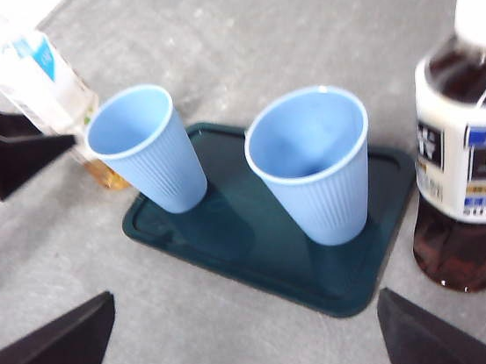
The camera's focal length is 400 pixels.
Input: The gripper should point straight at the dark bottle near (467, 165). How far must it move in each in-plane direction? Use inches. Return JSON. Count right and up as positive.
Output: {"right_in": 3.7, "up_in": 1.1}
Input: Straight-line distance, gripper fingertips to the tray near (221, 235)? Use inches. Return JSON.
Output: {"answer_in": 10.1}
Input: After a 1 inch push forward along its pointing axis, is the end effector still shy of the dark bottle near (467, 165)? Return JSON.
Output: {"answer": true}
